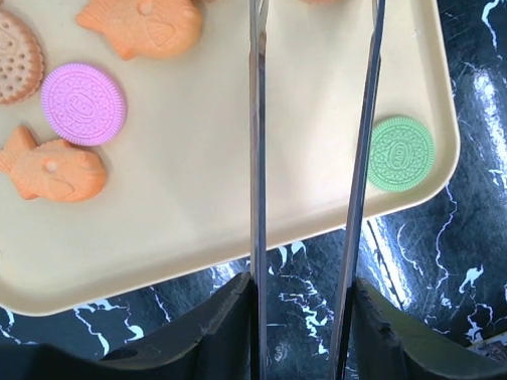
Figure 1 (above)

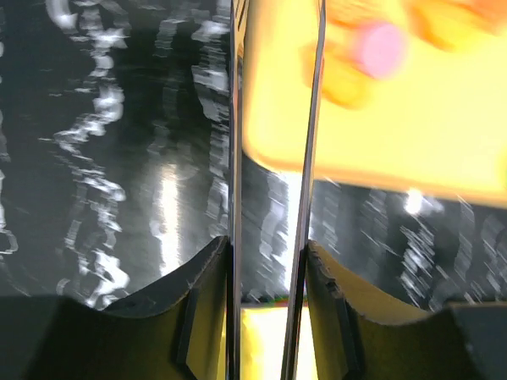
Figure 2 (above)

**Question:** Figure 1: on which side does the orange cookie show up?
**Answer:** left

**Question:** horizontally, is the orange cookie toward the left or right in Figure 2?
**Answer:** right

